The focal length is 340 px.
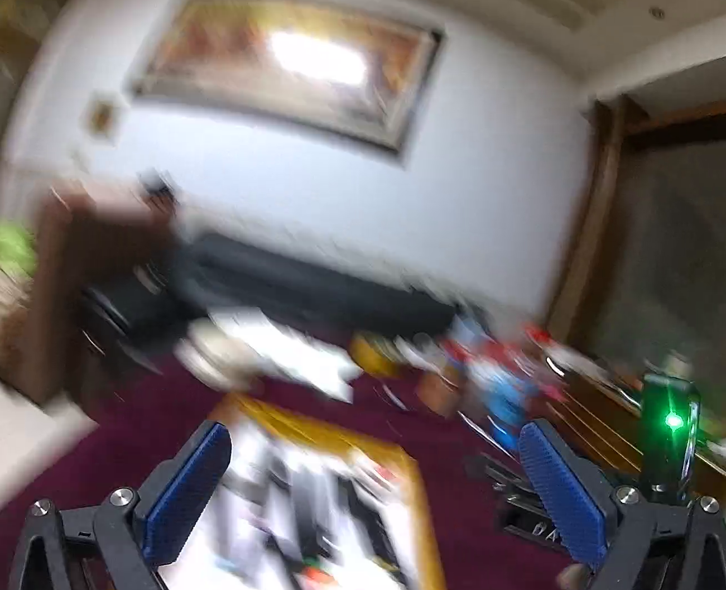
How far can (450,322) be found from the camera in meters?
1.856

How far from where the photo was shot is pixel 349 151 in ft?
6.095

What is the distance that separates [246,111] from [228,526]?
2.090 metres

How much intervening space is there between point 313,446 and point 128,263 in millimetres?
1433

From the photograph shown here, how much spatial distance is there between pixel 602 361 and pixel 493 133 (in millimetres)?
1468

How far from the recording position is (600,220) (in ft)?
5.062

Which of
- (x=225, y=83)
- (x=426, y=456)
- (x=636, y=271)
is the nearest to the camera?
(x=426, y=456)

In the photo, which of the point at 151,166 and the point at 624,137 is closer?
the point at 624,137

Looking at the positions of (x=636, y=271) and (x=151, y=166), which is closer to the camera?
(x=636, y=271)

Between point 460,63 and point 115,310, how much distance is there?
2.301m

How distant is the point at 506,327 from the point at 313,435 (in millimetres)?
1933

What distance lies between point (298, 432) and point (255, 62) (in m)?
2.172

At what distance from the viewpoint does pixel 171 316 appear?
4.560ft

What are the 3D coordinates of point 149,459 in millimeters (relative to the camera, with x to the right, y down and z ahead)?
(-220, 161, 271)

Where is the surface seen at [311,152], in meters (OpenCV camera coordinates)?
(-0.300, -0.824, 1.846)

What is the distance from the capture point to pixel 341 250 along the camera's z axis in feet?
6.361

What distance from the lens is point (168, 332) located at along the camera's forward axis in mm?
1368

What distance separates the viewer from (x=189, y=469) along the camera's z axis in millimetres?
77

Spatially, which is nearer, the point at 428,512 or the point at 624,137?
the point at 428,512

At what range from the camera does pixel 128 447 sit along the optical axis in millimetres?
269

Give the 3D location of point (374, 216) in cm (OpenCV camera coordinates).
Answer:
(6.4, -44.8, 192.4)

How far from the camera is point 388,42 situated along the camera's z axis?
1.738 m

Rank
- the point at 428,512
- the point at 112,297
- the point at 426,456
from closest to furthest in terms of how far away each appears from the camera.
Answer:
the point at 428,512
the point at 426,456
the point at 112,297
